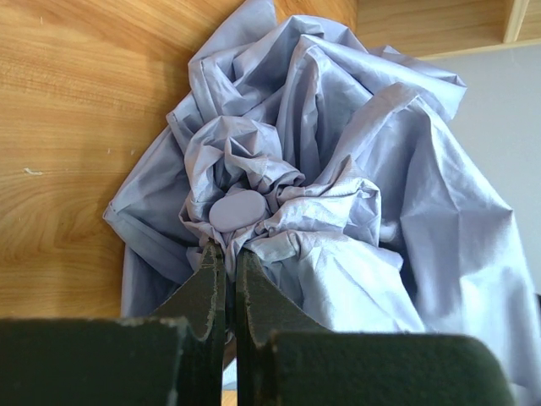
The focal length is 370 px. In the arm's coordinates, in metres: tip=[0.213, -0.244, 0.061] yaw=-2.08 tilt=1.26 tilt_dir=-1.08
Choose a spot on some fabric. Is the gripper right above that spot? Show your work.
Fabric: pixel (306, 123)
Spot straight below the gripper: (231, 249)
Offset right in the picture ≈ 0.039 m
Offset up in the picture ≈ 0.060 m
Picture right, in the arm's axes = (cos(yaw), sin(yaw)) = (cos(-2.08), sin(-2.08)) = (-0.487, -0.873)
Picture up, in the arm's axes = (-sin(yaw), cos(yaw)) = (0.873, -0.487)
Move = offset right * picture right + offset up * picture up = 0.039 * (-0.487, -0.873) + 0.060 * (0.873, -0.487) = (0.033, -0.063) m
New position = tip + move = (0.213, -0.244) + (0.033, -0.063) = (0.246, -0.307) m
Distance to move = sqrt(0.033^2 + (-0.063)^2) = 0.071 m
Lined up (within 0.02 m)? 0.071 >= 0.02, so no
